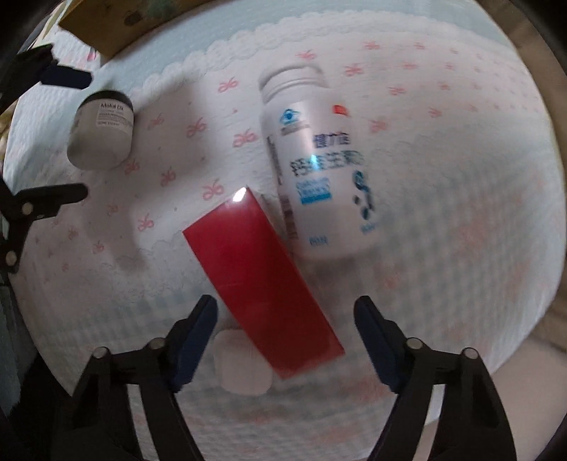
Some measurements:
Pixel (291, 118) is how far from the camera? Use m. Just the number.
0.086
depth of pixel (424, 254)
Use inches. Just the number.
5.2
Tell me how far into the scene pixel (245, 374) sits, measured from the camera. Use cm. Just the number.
12.7
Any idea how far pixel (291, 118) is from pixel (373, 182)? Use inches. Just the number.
2.7
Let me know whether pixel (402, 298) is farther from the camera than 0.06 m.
Yes
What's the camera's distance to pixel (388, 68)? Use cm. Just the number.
11.3
